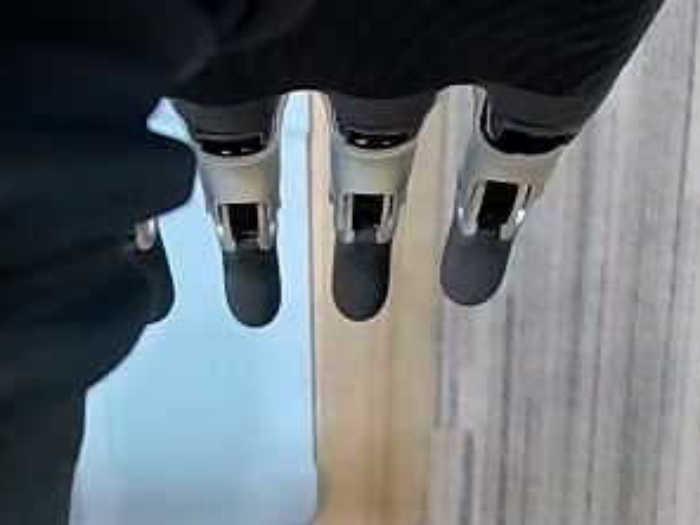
* **farther from viewpoint the spot at <351, 138> vs the spot at <571, 396>:** The spot at <571, 396>
* **which nearer the spot at <358, 251> vs the spot at <653, 150>:** The spot at <358, 251>
* **the spot at <303, 67> observed depth:** 4 inches
* **depth reading for the spot at <325, 325>:** 22 inches
* **camera-to-spot at <476, 483> distance:** 25 inches
